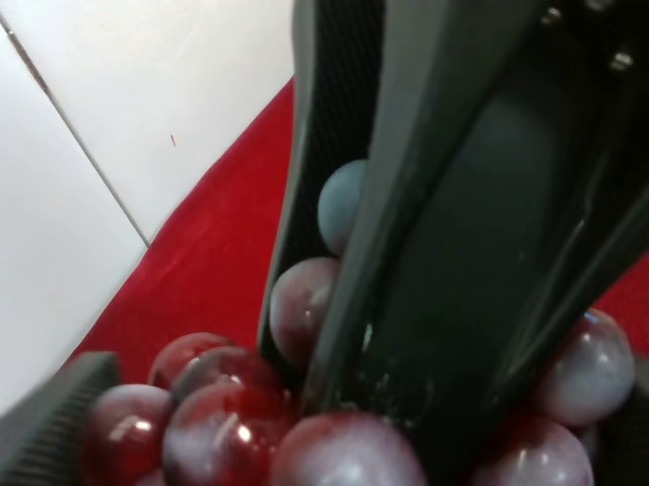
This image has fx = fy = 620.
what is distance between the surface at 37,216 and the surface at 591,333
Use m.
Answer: I'd say 0.402 m.
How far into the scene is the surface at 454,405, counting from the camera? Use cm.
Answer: Around 10.0 cm.
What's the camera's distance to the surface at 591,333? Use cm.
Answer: Maybe 10.3 cm.
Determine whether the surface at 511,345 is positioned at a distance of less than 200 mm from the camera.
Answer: yes
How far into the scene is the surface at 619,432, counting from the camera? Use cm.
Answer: Approximately 10.9 cm.
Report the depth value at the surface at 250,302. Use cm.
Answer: The surface at 250,302 sits about 46.7 cm away.
